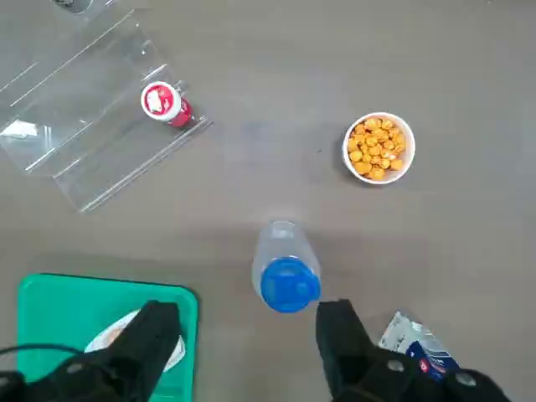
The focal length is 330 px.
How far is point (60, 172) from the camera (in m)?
0.599
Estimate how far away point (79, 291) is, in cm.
61.4
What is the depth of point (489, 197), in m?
0.598
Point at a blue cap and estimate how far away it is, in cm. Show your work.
Location: (289, 285)
Opposite edges: (268, 266), (306, 304)
Size in the image = sqrt((306 - 268)^2 + (304 - 266)^2) = 54 px
Actual size: about 6.1 cm
Depth = focal length * actual size / size in the image = 330 * 6.1 / 54 = 37.3 cm
